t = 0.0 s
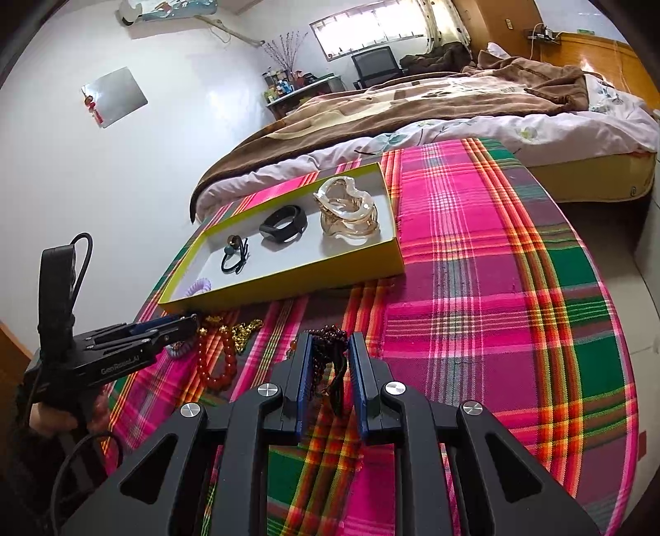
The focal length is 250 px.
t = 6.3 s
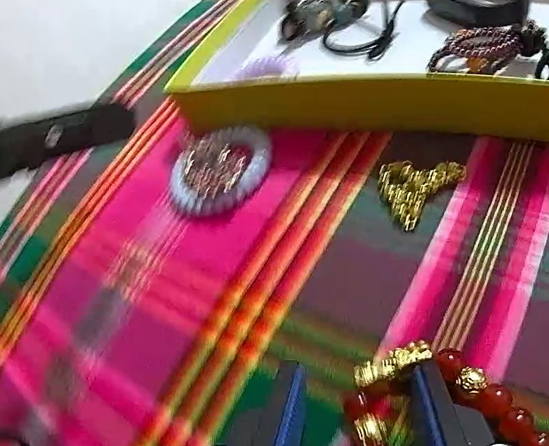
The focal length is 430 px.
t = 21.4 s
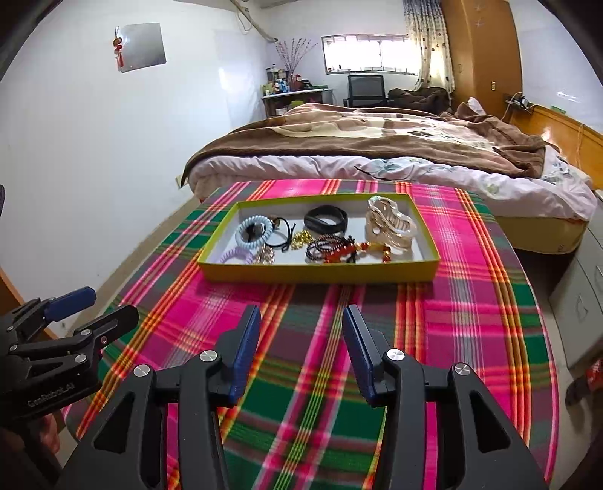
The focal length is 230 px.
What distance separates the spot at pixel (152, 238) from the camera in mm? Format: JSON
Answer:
{"answer_mm": 1312}
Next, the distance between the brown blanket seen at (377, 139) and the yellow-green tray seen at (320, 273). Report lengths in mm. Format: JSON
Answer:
{"answer_mm": 825}
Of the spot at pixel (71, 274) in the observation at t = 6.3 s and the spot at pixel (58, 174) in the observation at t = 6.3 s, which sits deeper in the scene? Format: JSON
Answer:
{"answer": "spot at pixel (58, 174) in the observation at t = 6.3 s"}
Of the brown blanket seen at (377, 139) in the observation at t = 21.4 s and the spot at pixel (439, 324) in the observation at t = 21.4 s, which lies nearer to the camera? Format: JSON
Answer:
{"answer": "spot at pixel (439, 324) in the observation at t = 21.4 s"}
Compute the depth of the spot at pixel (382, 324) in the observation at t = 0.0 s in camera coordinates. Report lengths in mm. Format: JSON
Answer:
{"answer_mm": 165}
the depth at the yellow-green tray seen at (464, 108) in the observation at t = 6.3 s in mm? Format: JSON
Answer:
{"answer_mm": 154}
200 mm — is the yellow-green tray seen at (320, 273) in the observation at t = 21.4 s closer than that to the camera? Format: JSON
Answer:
{"answer": false}
